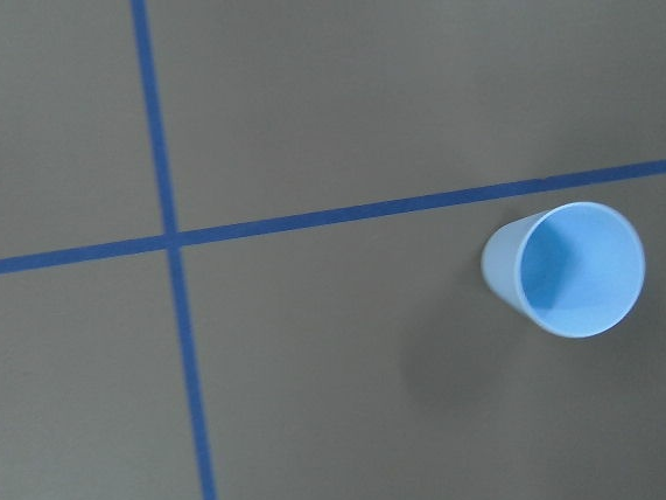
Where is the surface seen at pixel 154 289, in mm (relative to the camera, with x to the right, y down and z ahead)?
(-125, 27, 376)

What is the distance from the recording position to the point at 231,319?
15.05 inches

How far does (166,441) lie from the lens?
1.258 ft

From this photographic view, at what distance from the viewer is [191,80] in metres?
0.370

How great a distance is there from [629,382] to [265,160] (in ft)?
1.038

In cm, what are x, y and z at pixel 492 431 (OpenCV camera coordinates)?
(11.8, 13.4, 40.4)

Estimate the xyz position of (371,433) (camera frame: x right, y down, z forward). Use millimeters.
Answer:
(28, 134, 396)

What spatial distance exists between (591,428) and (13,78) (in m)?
0.483

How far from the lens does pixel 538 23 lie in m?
0.389

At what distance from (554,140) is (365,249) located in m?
0.158

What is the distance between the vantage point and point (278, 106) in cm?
37.6

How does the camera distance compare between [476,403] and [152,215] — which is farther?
[476,403]

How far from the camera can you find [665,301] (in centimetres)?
41.0

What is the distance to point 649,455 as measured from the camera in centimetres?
41.6

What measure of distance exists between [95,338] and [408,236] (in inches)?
9.13

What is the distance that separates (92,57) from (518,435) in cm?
40.5

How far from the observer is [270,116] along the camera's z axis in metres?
0.376

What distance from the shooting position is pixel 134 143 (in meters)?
0.370

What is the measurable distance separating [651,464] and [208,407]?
337 mm

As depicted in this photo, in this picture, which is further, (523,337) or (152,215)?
(523,337)
